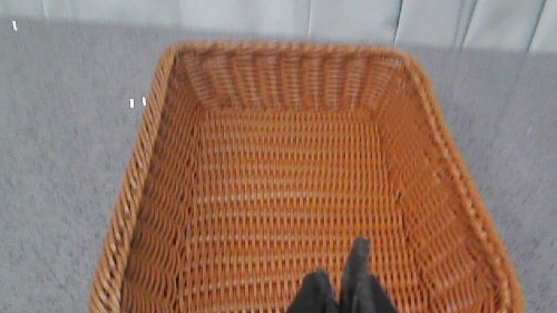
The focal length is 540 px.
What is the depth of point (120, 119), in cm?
52.1
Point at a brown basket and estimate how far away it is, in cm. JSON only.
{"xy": [280, 152], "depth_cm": 49.0}
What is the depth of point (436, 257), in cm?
39.0
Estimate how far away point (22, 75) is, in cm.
56.1
